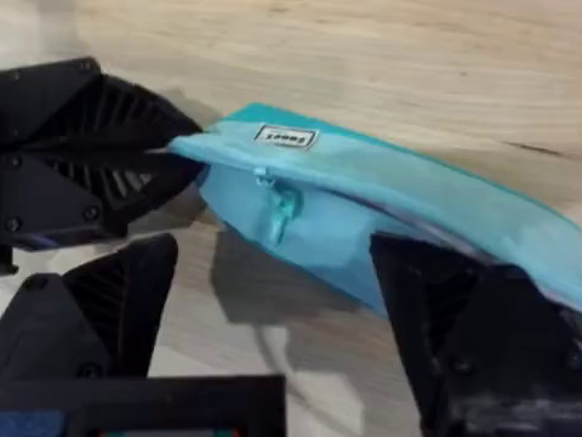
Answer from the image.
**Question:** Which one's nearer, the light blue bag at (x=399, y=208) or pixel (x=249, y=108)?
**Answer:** light blue bag at (x=399, y=208)

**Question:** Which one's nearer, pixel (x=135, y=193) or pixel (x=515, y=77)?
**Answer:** pixel (x=135, y=193)

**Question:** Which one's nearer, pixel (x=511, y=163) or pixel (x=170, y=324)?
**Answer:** pixel (x=511, y=163)

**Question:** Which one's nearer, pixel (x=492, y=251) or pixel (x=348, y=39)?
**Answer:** pixel (x=492, y=251)

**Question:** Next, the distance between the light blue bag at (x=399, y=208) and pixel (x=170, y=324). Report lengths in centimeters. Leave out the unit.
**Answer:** 18.5

